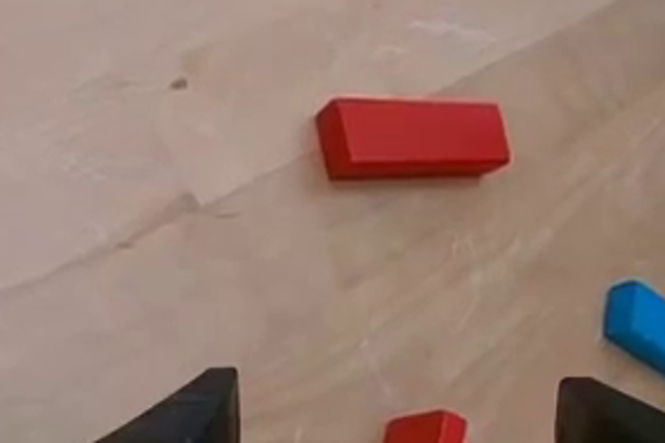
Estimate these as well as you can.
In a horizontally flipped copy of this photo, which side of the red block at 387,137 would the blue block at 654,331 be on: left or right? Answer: Left
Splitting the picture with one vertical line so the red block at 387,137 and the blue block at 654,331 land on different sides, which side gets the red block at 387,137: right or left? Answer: Left
